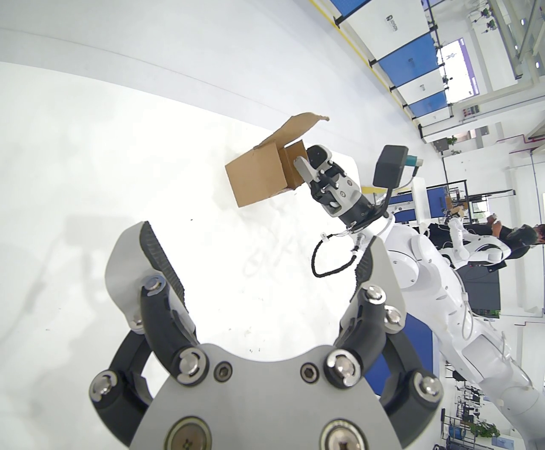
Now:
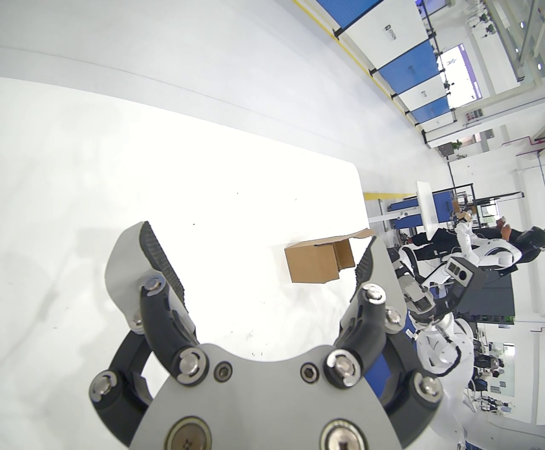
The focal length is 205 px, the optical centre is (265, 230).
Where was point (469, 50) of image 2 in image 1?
[469, 45]
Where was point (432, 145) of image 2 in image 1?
[428, 139]
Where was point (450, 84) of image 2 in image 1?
[449, 79]
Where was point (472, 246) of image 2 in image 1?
[464, 242]
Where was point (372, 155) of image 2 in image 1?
[369, 148]
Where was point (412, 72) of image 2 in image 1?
[412, 65]
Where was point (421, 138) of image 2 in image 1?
[417, 132]
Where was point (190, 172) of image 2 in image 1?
[188, 164]
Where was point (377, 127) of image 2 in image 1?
[375, 120]
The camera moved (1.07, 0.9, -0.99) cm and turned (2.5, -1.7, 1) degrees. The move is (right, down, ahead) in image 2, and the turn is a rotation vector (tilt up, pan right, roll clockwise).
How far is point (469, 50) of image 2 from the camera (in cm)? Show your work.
In image 1: (469, 45)
Lens distortion: too large to triangulate
Estimated depth ≈ 362.9 cm
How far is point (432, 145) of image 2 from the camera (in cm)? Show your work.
In image 1: (428, 139)
Lens distortion: too large to triangulate
Estimated depth ≈ 570.4 cm
